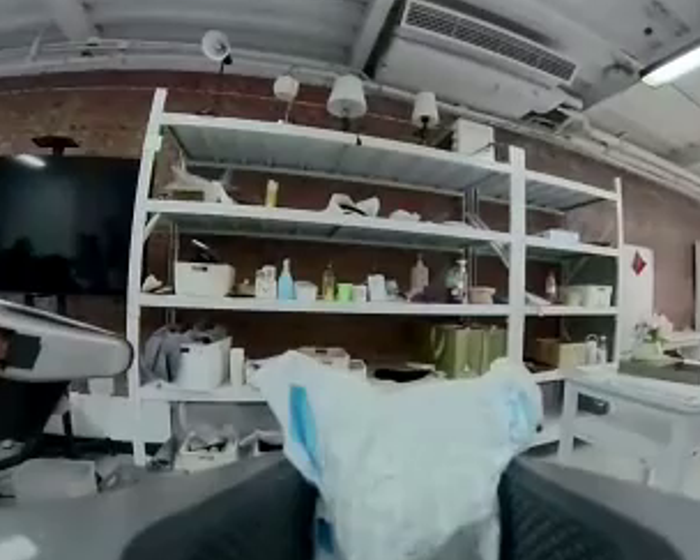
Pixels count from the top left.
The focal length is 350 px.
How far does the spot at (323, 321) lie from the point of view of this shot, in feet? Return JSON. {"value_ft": 7.4}
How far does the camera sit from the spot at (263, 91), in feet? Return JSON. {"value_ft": 7.3}
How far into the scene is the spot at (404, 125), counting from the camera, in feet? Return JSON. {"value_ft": 7.9}
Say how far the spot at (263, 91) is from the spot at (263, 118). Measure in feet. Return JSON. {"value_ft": 0.7}
